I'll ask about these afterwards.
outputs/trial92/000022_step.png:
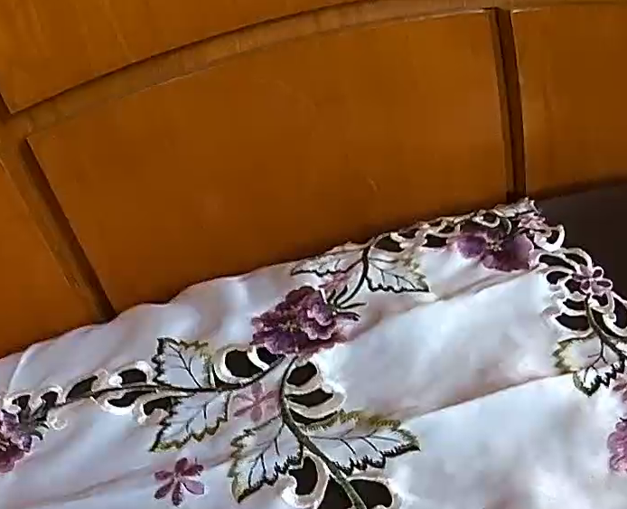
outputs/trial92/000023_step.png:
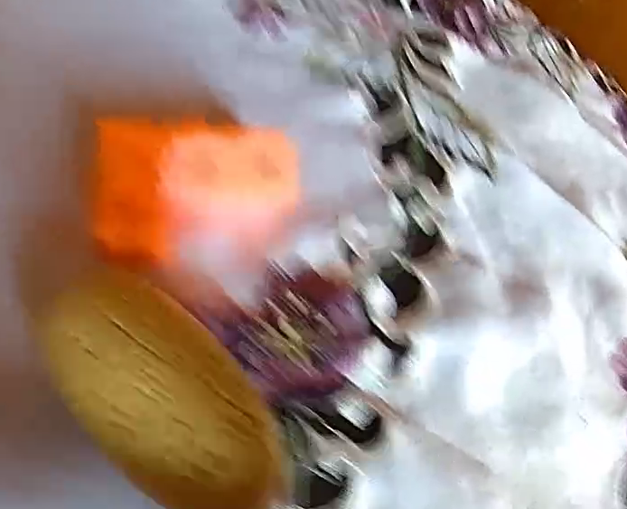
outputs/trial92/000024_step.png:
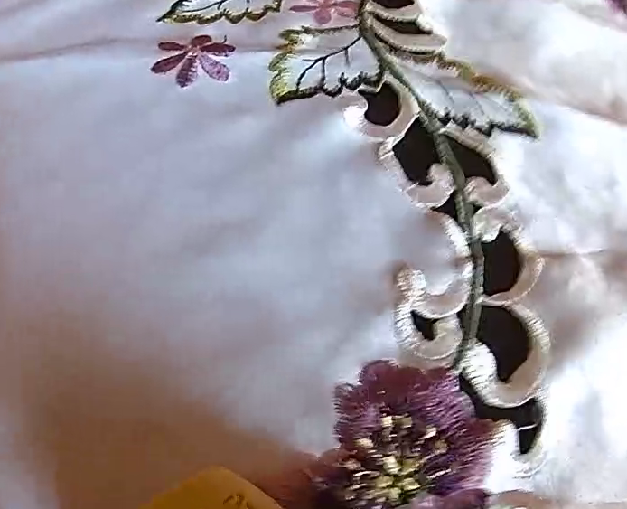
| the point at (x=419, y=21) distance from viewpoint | 21.1 centimetres |
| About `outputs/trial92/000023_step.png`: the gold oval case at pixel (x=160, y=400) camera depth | 12.7 centimetres |
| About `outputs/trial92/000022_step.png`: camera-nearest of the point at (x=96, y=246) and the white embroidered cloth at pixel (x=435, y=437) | The white embroidered cloth at pixel (x=435, y=437) |
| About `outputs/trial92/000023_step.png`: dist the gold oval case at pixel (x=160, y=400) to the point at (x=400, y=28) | 23.0 centimetres |
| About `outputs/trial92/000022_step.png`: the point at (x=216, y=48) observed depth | 37.3 centimetres |
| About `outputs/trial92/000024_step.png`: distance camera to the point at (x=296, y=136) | 17.0 centimetres |
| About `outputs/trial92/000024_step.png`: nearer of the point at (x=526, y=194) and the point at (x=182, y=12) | The point at (x=526, y=194) |
